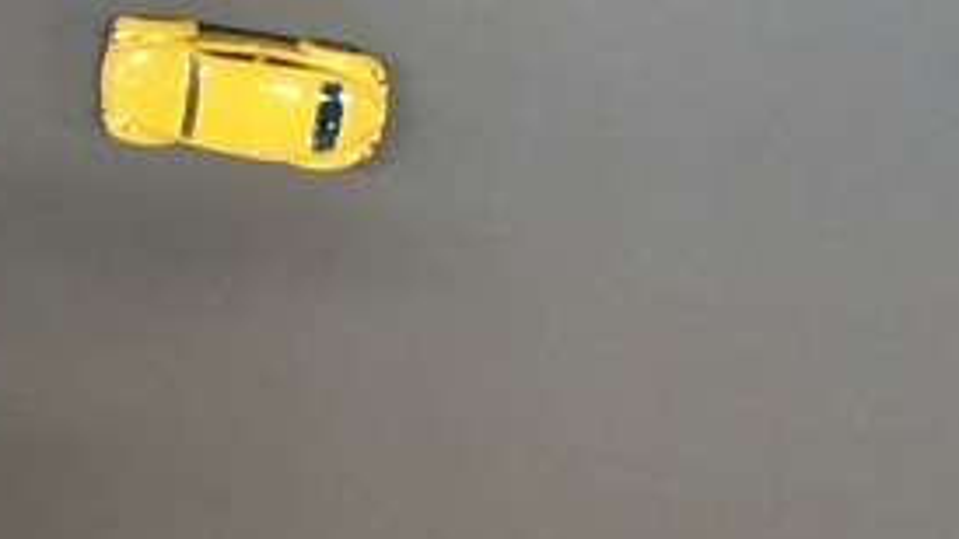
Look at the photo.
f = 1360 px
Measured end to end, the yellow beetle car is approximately 106 millimetres.
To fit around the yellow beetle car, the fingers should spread 44 millimetres.
